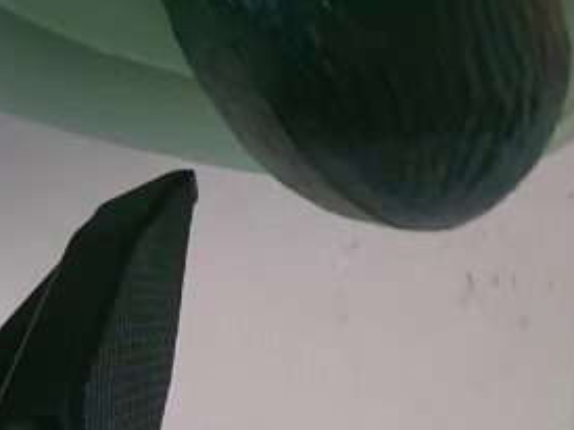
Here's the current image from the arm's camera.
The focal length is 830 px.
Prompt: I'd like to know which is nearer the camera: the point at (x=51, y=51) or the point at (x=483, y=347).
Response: point at (x=51, y=51)

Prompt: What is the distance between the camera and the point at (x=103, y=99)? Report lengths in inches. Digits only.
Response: 6.5

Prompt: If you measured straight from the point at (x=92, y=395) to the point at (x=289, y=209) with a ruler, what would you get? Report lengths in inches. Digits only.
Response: 3.8

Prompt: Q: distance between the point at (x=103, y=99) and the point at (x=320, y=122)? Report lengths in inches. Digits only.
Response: 2.5

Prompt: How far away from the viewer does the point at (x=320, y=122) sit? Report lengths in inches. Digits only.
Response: 4.7

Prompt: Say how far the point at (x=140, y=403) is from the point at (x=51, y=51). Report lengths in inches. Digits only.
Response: 3.3

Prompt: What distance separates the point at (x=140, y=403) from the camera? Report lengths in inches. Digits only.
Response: 4.1

